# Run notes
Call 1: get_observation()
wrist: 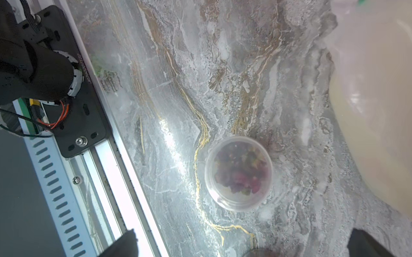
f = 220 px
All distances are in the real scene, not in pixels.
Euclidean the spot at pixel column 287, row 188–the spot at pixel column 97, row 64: 0.310 m
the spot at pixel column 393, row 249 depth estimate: 0.238 m
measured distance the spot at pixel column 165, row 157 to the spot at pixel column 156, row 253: 0.118 m
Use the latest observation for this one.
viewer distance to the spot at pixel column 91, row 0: 0.344 m
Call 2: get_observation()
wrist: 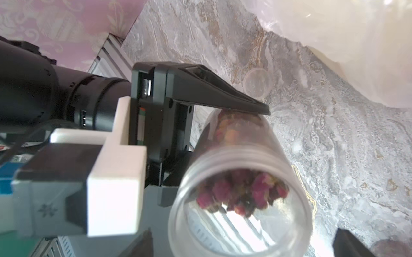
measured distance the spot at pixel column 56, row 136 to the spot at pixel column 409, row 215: 0.388 m
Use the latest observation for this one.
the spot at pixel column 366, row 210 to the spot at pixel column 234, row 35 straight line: 0.368 m
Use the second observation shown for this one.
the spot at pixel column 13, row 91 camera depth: 0.161 m
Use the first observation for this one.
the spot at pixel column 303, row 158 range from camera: 0.266 m
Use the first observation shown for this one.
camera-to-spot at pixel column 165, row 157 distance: 0.310 m
